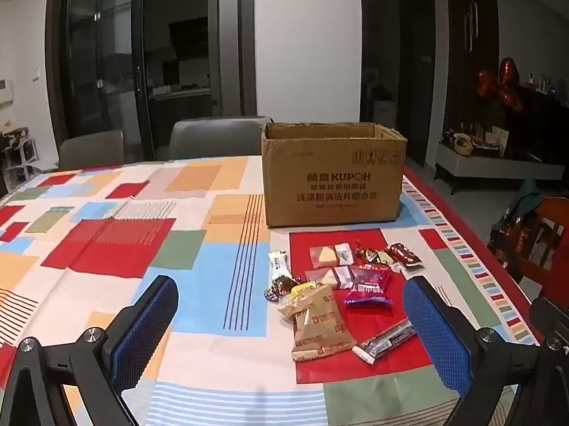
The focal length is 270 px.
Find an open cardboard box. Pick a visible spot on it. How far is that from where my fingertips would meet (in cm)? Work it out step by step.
Where the fingertips would meet: at (289, 271), depth ≈ 13.1 cm
Open cardboard box: at (333, 182), depth ≈ 43.2 cm
Ahead = object depth - fingertip depth = 43.2 - 13.1 = 30.1 cm
Right of the fingertips ≈ 6.8 cm
Down from the fingertips ≈ -6.3 cm
Straight-line distance = √(ahead² + right² + down²) = √(30.1² + 6.8² + (-6.3)²) = 31.5 cm
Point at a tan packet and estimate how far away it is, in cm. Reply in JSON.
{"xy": [319, 324], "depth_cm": 25.3}
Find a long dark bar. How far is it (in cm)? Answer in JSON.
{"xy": [387, 341], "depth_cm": 24.0}
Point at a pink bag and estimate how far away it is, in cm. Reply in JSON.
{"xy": [367, 285], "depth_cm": 30.7}
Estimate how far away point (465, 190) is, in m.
2.271
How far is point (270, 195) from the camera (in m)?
0.436
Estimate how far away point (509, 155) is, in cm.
208.6
